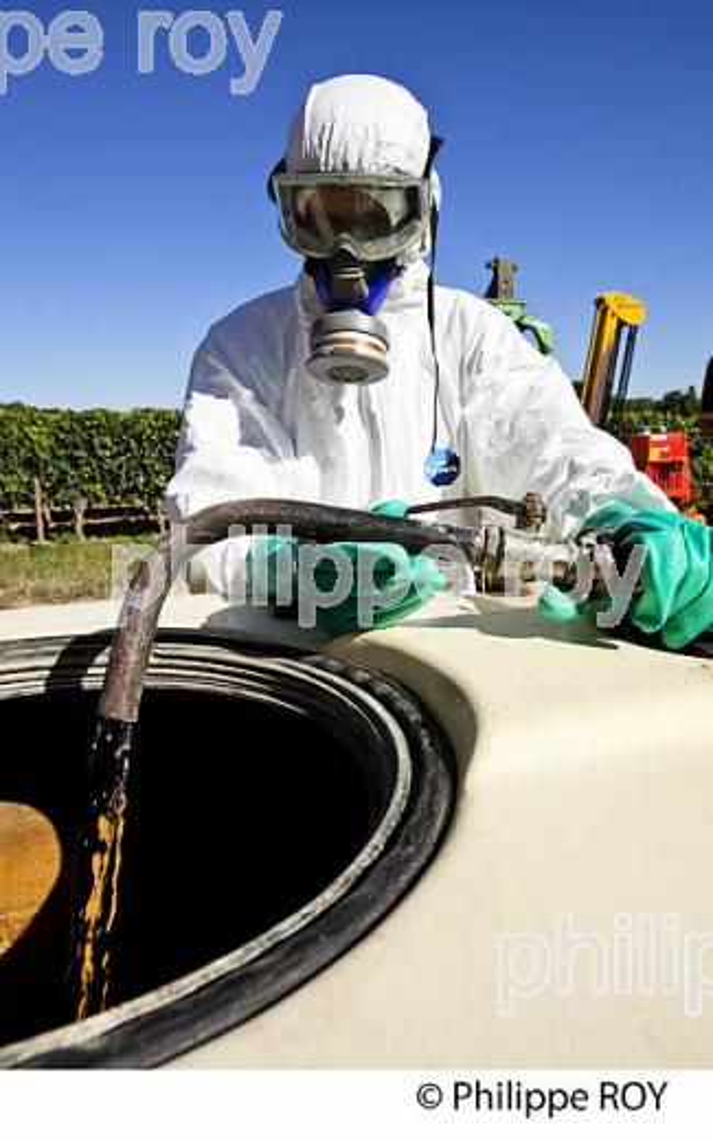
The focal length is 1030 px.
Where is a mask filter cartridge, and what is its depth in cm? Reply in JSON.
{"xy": [347, 347], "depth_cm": 121.5}
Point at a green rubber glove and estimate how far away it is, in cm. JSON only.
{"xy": [380, 589], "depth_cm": 101.5}
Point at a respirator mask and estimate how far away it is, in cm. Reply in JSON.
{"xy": [352, 260], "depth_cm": 127.2}
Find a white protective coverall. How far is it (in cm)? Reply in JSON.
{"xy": [389, 413], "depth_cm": 139.3}
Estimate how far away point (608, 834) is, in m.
0.70
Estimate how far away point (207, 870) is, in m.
1.12
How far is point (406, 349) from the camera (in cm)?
140.4
